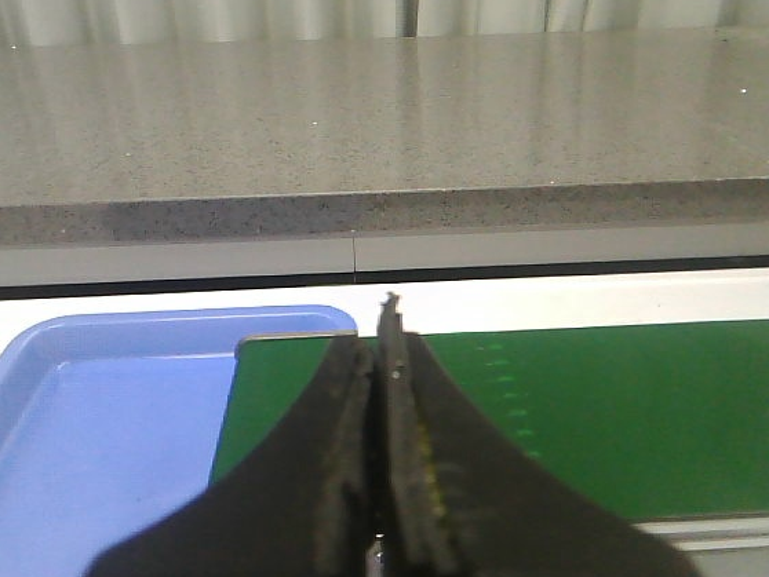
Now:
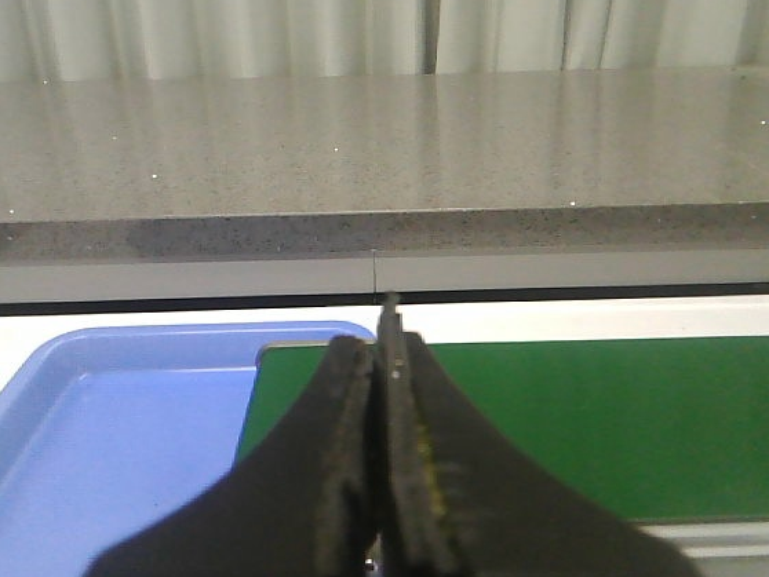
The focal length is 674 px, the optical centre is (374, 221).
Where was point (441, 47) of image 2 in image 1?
[422, 9]
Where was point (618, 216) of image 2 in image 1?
[597, 195]
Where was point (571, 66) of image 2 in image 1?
[553, 29]
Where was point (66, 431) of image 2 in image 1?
[47, 422]
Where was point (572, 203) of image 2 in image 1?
[552, 181]
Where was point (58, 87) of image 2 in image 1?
[27, 53]
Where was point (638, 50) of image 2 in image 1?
[621, 10]
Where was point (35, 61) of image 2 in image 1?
[1, 26]
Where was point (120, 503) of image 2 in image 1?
[103, 496]
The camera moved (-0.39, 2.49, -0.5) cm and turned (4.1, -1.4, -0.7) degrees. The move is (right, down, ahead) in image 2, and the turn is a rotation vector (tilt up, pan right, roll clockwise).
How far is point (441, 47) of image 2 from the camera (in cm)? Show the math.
In image 1: (422, 9)
Lens distortion: small
With the camera's turn undone = (422, 9) rotated by (-4.1, 1.4, 0.7) degrees = (440, 61)
Disparity in y = 61 - 47 = 14 px
Pixels from centre = 61 - 221 = -160 px
Depth = (focal length * move down - pixels from centre * move ahead) / disparity = (674 * 2.49 - (-160) * (-0.5)) / 14 = (1678.26 - 80) / 14 = 1598.26 / 14 = 114.2 cm
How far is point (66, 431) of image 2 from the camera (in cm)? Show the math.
In image 1: (47, 422)
Lens distortion: small
With the camera's turn undone = (47, 422) rotated by (-4.1, 1.4, 0.7) degrees = (57, 469)
Disparity in y = 469 - 431 = 38 px
Pixels from centre = 469 - 221 = 248 px
Depth = (focal length * move down - pixels from centre * move ahead) / disparity = (674 * 2.49 - 248 * (-0.5)) / 38 = (1678.26 - (-124)) / 38 = 1802.26 / 38 = 47.4 cm
